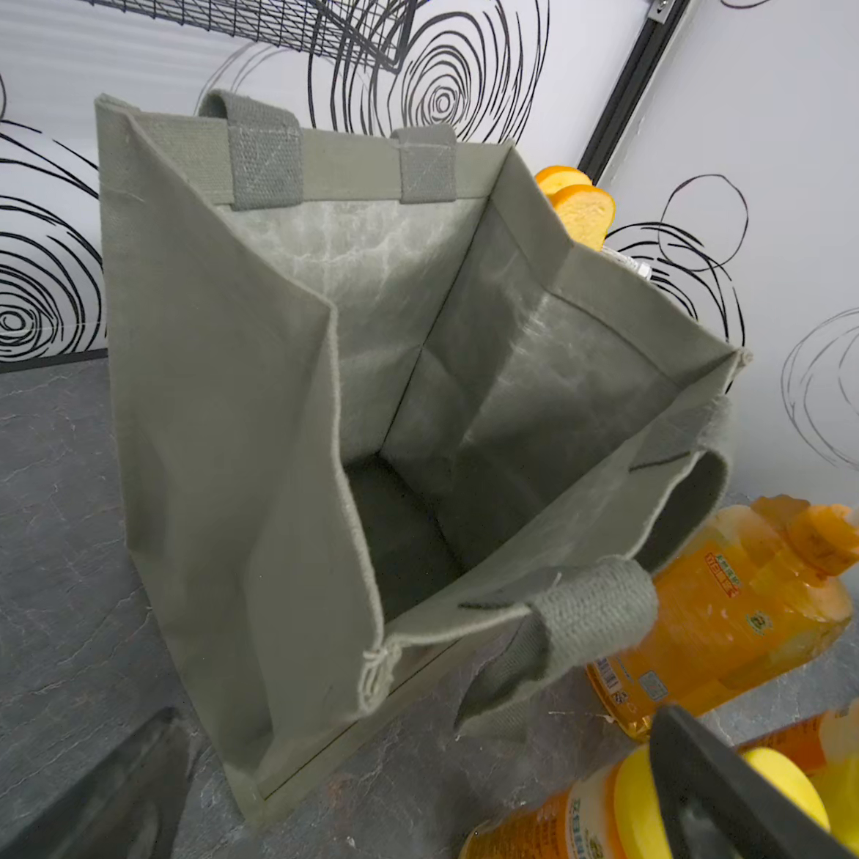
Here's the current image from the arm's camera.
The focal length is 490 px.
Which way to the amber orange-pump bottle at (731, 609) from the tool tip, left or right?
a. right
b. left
a
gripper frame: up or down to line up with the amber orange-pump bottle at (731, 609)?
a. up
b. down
b
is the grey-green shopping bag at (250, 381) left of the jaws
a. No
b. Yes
b
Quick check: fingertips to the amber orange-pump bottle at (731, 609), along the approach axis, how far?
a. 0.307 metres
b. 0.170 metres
b
